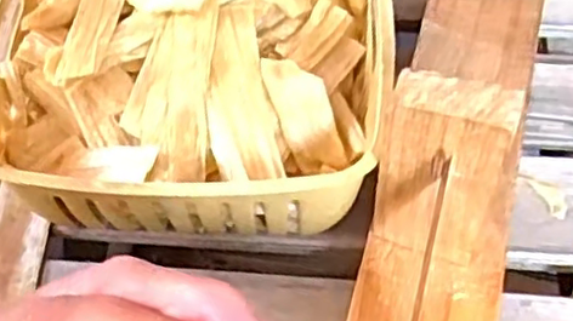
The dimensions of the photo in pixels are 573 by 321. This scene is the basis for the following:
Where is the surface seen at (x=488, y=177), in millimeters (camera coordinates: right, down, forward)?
(72, 6, 289)

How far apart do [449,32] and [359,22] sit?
0.209ft

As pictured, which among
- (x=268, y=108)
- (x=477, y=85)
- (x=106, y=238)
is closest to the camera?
(x=477, y=85)

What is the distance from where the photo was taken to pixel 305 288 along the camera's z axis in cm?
36.7

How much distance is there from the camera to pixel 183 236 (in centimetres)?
38.2

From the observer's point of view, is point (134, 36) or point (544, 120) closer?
point (134, 36)

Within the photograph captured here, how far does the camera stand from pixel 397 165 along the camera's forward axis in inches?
11.95

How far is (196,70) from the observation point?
340mm

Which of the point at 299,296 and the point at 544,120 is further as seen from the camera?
the point at 544,120

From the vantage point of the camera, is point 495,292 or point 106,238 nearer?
point 495,292

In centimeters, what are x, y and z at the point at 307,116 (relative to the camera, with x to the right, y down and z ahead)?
(0.9, -1.9, 34.1)

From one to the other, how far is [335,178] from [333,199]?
0.016 meters

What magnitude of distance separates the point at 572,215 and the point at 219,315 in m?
0.247

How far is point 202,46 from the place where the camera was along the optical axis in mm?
347

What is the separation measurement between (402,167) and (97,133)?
0.445 feet

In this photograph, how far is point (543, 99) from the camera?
426mm

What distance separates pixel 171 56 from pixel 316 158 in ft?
0.261

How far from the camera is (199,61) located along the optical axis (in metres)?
0.343

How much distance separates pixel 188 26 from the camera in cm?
35.3

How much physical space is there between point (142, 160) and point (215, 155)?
3.1 cm

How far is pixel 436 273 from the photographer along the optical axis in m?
0.348

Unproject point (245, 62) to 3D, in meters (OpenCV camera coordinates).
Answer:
(-0.018, -0.044, 0.344)

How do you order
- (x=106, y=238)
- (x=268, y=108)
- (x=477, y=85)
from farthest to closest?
(x=106, y=238), (x=268, y=108), (x=477, y=85)
